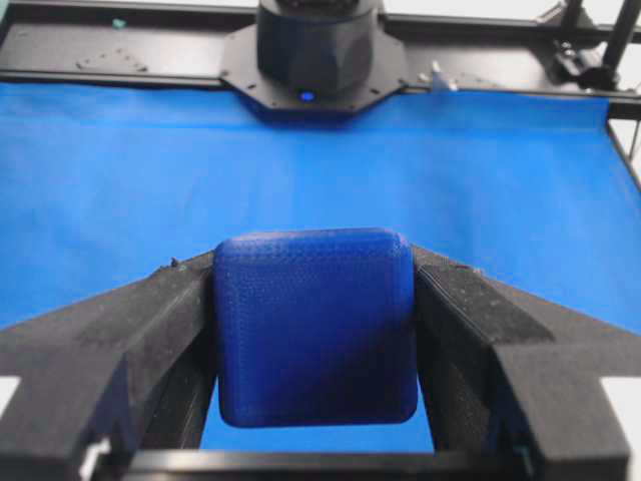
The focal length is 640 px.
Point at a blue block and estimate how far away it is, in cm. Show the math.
Pixel: (316, 350)
Opposite edges: (217, 331), (412, 325)
Apparent size = sqrt((412 - 217)^2 + (331 - 325)^2) = 195 px
True size: about 4.2 cm
Distance from the camera = focal length * true size / apparent size = 640 * 4.2 / 195 = 13.8 cm
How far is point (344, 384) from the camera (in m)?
0.137
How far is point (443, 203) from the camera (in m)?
0.572
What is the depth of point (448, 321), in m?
0.119
